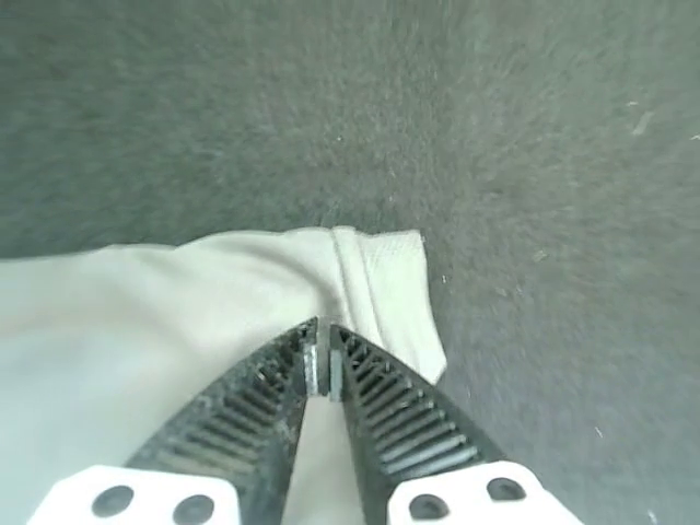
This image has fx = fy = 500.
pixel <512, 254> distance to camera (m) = 0.161
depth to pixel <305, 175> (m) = 0.156
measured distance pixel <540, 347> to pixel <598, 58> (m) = 0.092
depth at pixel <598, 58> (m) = 0.150
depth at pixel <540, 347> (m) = 0.167
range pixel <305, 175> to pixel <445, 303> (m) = 0.062
